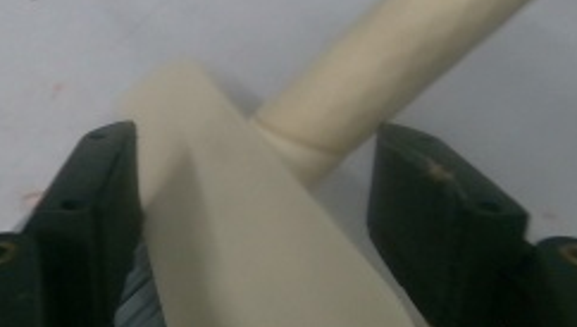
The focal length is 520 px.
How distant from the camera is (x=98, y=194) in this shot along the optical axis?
0.074m

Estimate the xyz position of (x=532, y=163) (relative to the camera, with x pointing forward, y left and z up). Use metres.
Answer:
(0.174, -0.075, 0.000)

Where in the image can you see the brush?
[270, 266]

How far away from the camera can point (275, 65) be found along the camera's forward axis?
7.54 inches

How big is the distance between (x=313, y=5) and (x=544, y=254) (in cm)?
14.6

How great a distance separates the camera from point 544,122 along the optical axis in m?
0.178

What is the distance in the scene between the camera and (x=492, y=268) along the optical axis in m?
0.078

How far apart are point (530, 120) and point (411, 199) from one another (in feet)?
0.349

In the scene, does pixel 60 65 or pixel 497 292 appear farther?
pixel 60 65

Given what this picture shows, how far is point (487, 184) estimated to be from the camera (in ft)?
0.274

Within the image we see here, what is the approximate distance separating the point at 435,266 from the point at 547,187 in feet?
0.339

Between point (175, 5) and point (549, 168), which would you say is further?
point (175, 5)

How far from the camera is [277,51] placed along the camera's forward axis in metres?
0.193

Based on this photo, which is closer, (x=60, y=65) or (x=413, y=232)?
(x=413, y=232)

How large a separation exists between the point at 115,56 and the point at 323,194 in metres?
0.098

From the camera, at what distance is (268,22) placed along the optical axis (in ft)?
0.649

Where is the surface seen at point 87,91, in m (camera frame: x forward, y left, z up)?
(0.192, 0.078, 0.028)

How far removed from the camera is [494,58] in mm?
187
